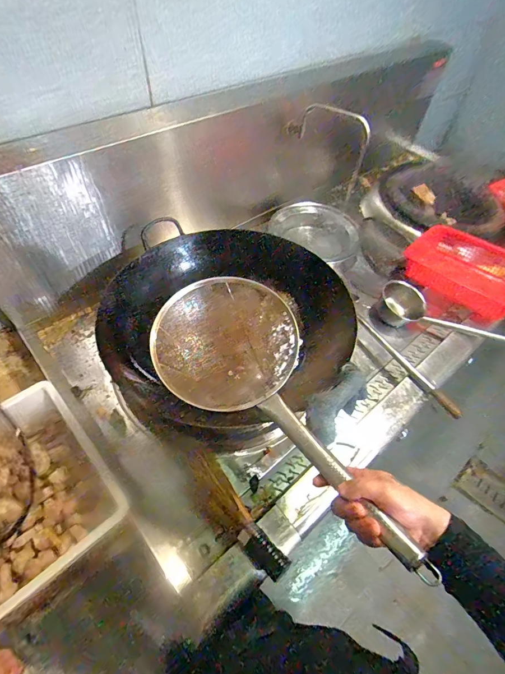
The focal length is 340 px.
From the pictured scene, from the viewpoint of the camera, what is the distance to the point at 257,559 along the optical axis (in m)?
0.59

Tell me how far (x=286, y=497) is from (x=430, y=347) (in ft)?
2.06

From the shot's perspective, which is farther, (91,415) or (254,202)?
(254,202)

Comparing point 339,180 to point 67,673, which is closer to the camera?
point 67,673

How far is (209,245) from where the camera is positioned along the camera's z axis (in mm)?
901

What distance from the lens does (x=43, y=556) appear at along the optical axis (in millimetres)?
623

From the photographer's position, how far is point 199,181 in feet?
4.16

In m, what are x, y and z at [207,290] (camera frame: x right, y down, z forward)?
(-0.094, -0.097, 0.717)

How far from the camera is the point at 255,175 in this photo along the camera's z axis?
1.23 m

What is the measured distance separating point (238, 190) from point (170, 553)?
1.14 m

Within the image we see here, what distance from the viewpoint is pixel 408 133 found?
1.76 meters

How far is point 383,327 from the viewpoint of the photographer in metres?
1.04

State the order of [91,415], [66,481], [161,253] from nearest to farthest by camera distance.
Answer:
1. [66,481]
2. [91,415]
3. [161,253]

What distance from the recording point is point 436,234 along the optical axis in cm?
124.9

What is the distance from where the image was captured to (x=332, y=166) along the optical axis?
1151mm

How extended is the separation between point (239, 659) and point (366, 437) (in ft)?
1.75

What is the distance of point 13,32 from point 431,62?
4.680 feet

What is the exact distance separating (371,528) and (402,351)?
2.383 feet

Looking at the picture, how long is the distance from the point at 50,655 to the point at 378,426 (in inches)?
29.70

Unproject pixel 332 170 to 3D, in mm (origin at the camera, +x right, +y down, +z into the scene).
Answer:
(268, -561, 1166)

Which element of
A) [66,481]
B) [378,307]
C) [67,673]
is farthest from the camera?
[378,307]

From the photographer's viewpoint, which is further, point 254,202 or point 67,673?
point 254,202

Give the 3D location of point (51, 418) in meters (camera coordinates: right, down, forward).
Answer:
(-0.442, 0.179, 0.755)
